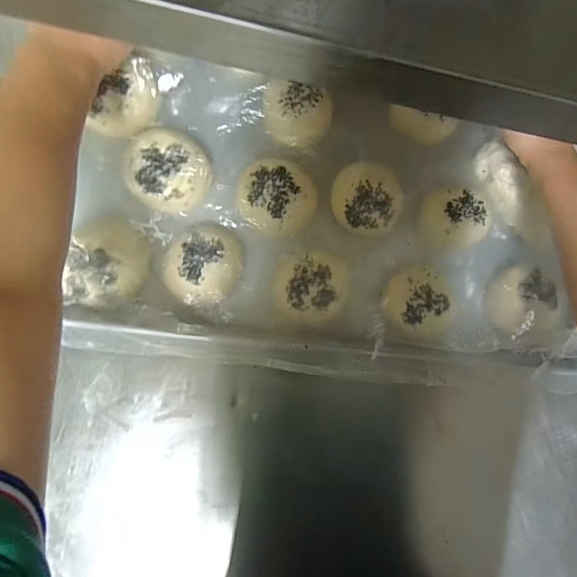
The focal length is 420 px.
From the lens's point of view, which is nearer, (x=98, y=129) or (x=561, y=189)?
(x=561, y=189)

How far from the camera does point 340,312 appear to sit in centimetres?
42.8

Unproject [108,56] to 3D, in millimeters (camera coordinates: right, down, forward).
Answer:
(-145, -195, 372)

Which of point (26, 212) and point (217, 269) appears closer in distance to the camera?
point (26, 212)

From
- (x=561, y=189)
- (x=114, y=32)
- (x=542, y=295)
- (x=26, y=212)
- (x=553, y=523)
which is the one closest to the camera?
(x=26, y=212)

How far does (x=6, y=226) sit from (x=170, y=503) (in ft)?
1.098

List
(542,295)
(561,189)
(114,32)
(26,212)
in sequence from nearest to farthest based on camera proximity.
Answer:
(26,212) → (561,189) → (114,32) → (542,295)

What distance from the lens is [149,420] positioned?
1.548 ft

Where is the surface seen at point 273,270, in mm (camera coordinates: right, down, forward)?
(-11, -20, 440)

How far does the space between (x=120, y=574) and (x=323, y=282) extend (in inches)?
14.57

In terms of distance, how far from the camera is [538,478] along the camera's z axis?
47.0 cm

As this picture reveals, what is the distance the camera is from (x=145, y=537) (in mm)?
478

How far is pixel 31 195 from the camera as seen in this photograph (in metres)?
0.278

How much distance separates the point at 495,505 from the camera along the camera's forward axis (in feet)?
1.525

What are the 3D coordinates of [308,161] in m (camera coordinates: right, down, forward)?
(0.024, -0.131, 0.430)

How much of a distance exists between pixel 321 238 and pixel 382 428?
28.6 cm

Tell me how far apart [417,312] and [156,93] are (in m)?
0.334

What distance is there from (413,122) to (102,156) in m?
0.316

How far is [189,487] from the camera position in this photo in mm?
469

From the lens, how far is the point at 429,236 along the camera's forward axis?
0.432 meters

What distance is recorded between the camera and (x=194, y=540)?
469 millimetres

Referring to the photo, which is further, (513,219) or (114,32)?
(513,219)

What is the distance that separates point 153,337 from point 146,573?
0.261 m
